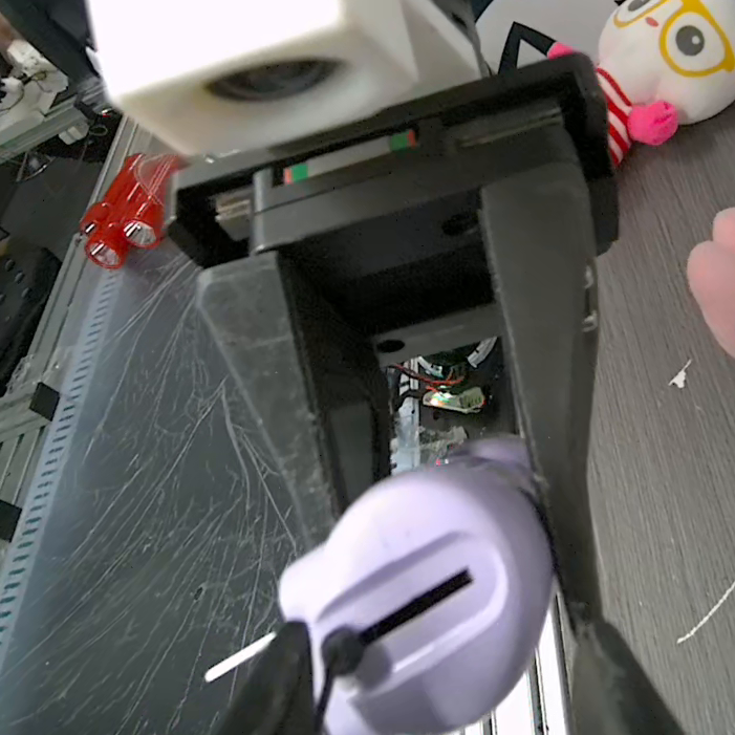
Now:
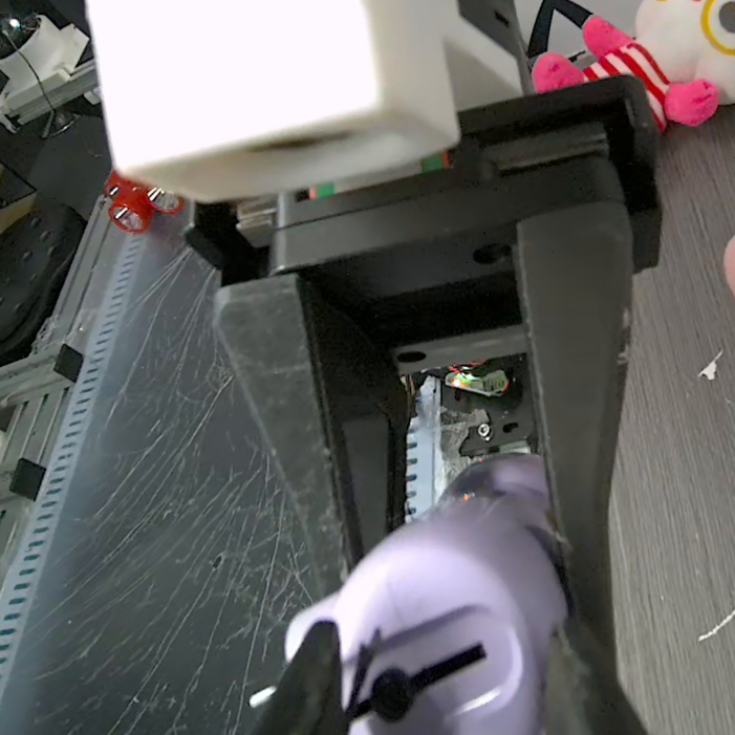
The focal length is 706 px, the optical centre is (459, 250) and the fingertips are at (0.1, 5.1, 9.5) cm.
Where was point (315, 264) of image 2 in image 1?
[292, 242]
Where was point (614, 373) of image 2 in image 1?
[581, 335]
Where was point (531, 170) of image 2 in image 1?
[492, 144]
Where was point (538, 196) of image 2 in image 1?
[500, 163]
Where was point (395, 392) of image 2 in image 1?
[377, 381]
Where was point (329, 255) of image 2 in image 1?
[305, 232]
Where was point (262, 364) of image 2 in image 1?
[246, 338]
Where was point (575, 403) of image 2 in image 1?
[544, 352]
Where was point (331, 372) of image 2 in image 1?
[313, 345]
